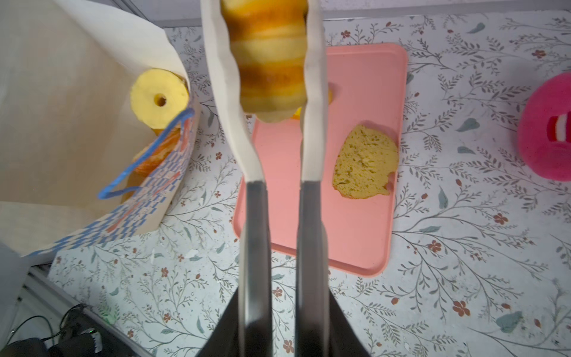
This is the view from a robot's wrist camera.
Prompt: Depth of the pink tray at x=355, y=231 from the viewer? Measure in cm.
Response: 32.2 cm.

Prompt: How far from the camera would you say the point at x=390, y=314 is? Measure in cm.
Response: 28.8 cm.

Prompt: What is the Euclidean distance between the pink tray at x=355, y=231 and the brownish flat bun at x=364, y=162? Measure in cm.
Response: 10.5 cm.

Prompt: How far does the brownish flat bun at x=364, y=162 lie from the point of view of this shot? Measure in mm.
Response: 320 mm.

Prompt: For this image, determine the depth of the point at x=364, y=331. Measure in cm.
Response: 29.2 cm.

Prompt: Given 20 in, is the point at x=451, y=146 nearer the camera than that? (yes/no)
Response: Yes.

